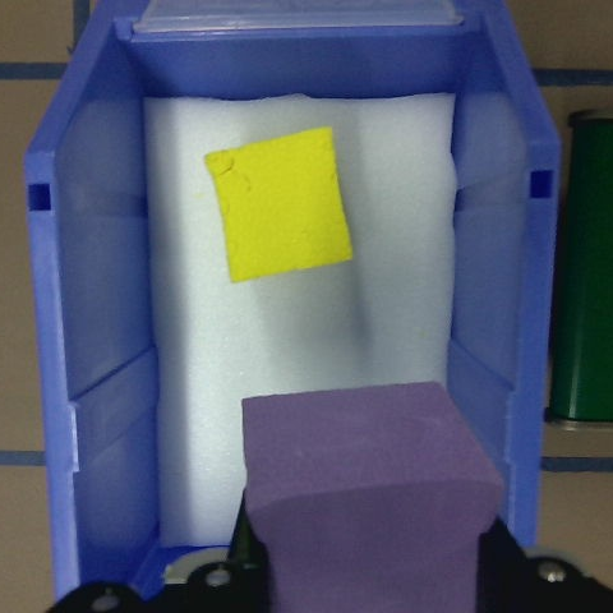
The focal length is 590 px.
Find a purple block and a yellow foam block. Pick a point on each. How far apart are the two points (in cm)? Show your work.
Purple block: pixel (376, 488), depth: about 12.9 cm
Yellow foam block: pixel (276, 185), depth: about 26.5 cm
Difference across the image: about 9.9 cm
Depth difference = 26.5 - 12.9 = 13.6 cm
Straight-line distance = sqrt(difference across the image^2 + depth difference^2) = sqrt(9.9^2 + 13.6^2) = 16.8 cm
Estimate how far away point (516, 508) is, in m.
0.241
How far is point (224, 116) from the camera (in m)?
0.320
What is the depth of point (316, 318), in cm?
33.3
